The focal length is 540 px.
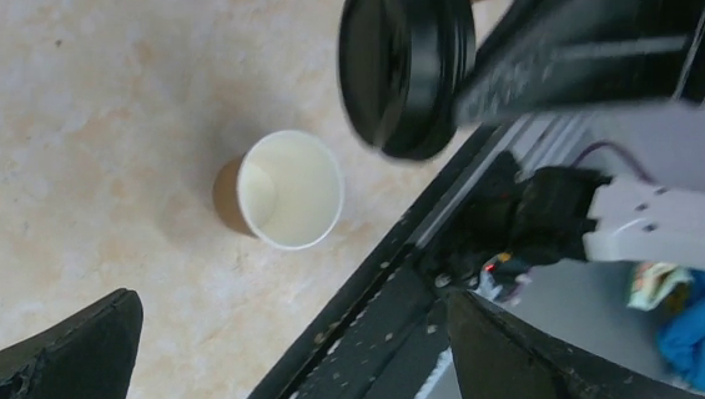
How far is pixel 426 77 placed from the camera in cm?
20.4

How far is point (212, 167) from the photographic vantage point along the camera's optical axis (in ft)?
1.50

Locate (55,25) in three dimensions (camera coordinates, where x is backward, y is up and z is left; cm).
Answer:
(-38.8, 13.1, 22.3)

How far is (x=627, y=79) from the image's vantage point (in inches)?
8.34

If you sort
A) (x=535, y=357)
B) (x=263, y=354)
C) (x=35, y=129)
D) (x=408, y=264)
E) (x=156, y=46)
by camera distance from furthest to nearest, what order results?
(x=408, y=264) → (x=263, y=354) → (x=156, y=46) → (x=35, y=129) → (x=535, y=357)

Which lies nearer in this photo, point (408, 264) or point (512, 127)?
point (408, 264)

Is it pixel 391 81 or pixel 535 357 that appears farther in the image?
pixel 391 81

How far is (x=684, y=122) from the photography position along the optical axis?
2.509ft

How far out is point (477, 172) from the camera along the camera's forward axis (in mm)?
640

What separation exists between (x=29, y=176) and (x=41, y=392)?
344 mm

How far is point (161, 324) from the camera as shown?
1.385 ft

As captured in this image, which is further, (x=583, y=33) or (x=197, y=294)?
(x=197, y=294)

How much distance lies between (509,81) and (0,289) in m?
0.36

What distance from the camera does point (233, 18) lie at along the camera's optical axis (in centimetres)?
47.5

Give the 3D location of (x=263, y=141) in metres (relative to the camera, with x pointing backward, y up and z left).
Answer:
(-0.394, 0.042, 0.066)

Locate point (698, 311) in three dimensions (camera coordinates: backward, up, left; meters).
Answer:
(-0.821, -0.162, -0.494)

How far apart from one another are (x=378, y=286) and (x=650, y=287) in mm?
480

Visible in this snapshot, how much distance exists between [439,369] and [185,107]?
1.254 feet

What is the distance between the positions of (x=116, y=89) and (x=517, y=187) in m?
0.46

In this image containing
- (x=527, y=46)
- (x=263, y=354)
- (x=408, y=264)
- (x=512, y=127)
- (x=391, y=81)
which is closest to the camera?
(x=527, y=46)

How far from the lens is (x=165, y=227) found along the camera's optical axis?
0.43 metres

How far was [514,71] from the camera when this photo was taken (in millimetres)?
201

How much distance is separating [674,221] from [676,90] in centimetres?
30.1
